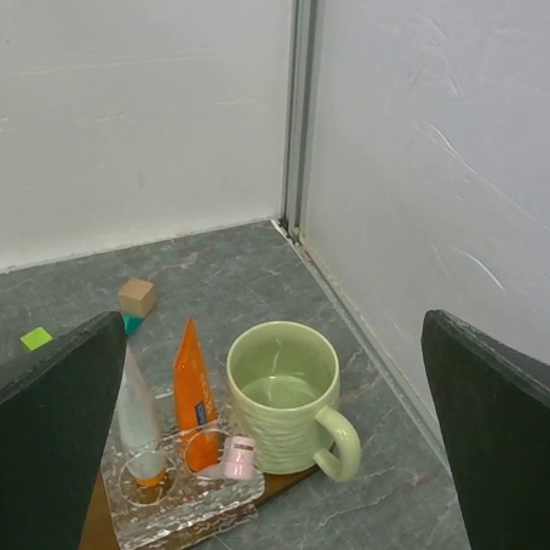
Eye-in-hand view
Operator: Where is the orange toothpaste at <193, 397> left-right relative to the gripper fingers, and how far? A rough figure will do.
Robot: Left: 6 cm.
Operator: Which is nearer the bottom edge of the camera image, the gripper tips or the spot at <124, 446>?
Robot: The spot at <124, 446>.
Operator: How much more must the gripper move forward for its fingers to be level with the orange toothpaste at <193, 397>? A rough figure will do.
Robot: 8 cm.
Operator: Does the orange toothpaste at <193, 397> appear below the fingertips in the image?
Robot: Yes.
